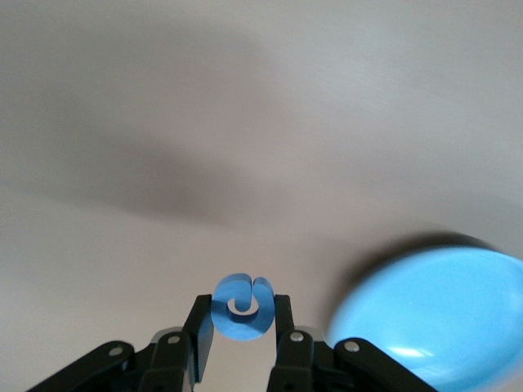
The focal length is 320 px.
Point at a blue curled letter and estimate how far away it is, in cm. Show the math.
Position in the image: (244, 305)
Edges: (236, 340), (249, 276)
Apparent span = sqrt((249 - 236)^2 + (340 - 276)^2) = 65 px
Real span: about 3.0 cm
Distance = focal length * real span / apparent span = 320 * 3.0 / 65 = 14.8 cm
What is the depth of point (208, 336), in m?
0.147
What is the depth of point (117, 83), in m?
0.214
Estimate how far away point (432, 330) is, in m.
0.314
